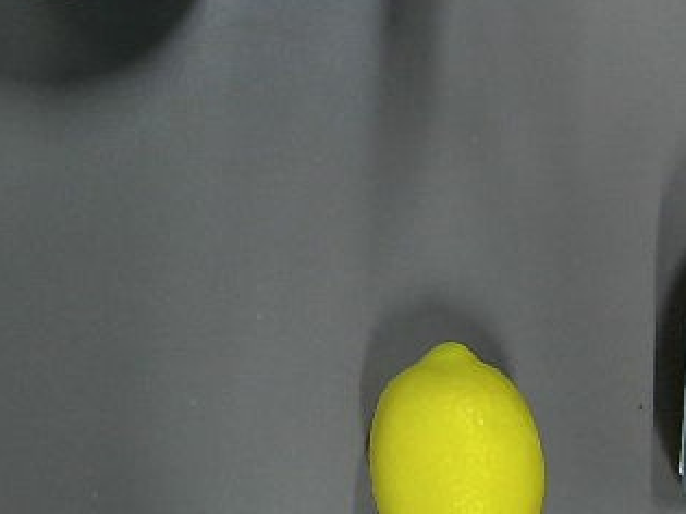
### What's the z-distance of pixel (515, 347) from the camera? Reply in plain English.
Depth: 427 mm.

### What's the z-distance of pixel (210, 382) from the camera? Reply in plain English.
Depth: 412 mm.

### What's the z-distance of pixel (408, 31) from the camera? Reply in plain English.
Depth: 432 mm.

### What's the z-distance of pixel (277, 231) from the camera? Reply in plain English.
Depth: 420 mm.

